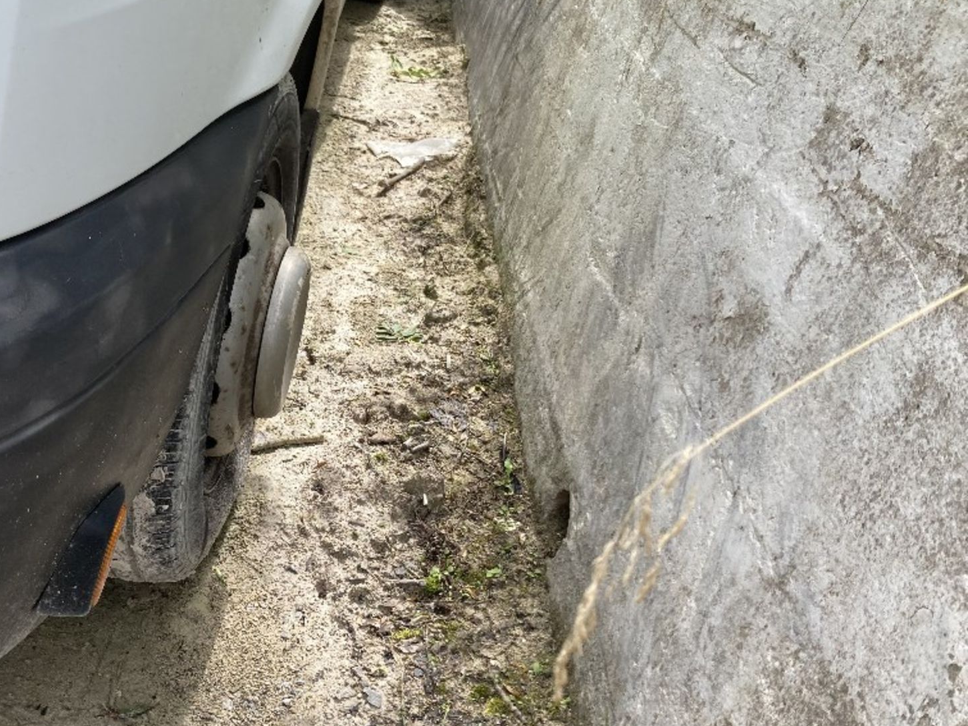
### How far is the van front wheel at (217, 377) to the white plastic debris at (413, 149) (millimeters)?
1428

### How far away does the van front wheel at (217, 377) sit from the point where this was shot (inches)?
60.5

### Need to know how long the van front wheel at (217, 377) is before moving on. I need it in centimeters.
64.3

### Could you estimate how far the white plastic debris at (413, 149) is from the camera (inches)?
111.5

